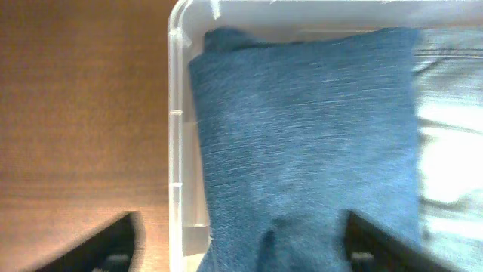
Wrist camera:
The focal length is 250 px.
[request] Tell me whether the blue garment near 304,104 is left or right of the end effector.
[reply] Right, as far as I can tell.
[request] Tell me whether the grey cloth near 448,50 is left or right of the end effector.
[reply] Right, as far as I can tell.
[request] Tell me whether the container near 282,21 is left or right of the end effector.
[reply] Right, as far as I can tell.
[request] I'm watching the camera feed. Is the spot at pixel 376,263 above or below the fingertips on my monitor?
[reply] In the 2D image, the spot at pixel 376,263 is below the fingertips.
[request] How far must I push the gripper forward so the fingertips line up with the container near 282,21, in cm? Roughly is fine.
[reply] Roughly 16cm.
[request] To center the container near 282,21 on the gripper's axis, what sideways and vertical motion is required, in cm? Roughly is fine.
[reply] The gripper should go 3cm right and 7cm up.
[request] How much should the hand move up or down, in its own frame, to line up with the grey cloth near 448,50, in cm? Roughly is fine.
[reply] It's 5cm up.
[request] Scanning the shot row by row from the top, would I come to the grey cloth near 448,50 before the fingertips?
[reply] Yes.
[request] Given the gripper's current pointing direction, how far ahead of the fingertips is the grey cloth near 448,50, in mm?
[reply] That'd be 141mm.
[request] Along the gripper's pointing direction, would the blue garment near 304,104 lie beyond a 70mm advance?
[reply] yes
